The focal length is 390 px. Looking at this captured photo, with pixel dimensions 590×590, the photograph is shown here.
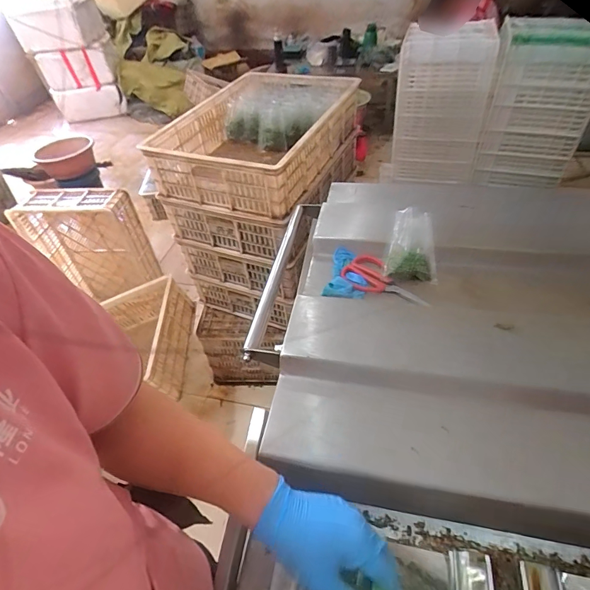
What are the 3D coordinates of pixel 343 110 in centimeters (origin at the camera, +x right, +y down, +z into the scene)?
(16.9, -63.7, 134.3)

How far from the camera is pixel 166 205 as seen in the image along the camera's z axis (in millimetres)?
1262

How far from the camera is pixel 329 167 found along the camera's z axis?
1346 millimetres

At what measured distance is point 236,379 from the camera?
170.5 cm

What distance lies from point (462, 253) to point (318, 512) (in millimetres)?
560

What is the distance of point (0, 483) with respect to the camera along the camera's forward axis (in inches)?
7.98

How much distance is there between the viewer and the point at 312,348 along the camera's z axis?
600mm

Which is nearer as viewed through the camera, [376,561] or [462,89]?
[376,561]

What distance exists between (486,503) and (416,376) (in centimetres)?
17.1

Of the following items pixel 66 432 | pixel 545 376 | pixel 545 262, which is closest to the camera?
pixel 66 432

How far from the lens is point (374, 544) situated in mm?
353

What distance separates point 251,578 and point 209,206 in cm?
94.9

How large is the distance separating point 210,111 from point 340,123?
0.504 metres

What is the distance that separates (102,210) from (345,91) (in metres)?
1.136

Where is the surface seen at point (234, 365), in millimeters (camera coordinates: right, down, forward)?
(-251, 292, 1604)

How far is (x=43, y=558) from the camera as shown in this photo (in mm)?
211

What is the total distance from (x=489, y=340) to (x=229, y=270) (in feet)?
3.121

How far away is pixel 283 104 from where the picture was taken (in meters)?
1.424

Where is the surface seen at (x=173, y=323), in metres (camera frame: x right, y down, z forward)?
(-0.434, 0.103, 1.390)

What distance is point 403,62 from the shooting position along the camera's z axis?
142.7 centimetres

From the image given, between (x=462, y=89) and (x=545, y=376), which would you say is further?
(x=462, y=89)

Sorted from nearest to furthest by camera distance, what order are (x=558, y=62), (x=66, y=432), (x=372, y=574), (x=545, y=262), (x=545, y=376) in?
(x=66, y=432), (x=372, y=574), (x=545, y=376), (x=545, y=262), (x=558, y=62)

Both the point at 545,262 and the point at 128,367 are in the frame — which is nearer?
the point at 128,367
